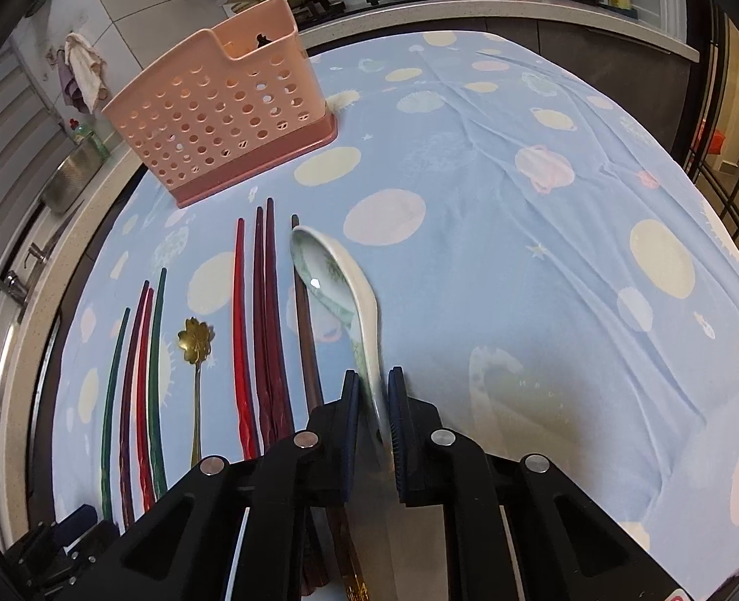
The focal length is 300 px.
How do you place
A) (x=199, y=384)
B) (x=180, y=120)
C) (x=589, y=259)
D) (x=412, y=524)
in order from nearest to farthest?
(x=412, y=524)
(x=589, y=259)
(x=199, y=384)
(x=180, y=120)

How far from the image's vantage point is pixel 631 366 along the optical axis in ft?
0.308

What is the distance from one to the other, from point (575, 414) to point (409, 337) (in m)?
0.079

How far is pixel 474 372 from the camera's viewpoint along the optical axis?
11.7 centimetres

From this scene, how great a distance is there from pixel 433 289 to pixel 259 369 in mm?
93

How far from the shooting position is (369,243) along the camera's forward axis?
165 millimetres

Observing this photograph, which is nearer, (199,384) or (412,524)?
(412,524)

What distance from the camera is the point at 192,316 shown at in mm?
179

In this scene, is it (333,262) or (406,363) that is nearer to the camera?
(406,363)

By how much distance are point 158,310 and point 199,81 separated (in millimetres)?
181

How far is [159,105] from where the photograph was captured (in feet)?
0.548

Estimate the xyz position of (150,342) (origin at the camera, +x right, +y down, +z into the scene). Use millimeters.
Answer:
(-162, 30, 182)

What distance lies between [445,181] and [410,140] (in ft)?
0.194

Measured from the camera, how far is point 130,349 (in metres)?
0.186

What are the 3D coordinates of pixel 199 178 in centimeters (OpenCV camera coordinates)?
(-16.3, -11.7, 24.4)

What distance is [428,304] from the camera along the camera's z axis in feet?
0.451

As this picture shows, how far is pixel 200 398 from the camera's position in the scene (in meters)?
0.147
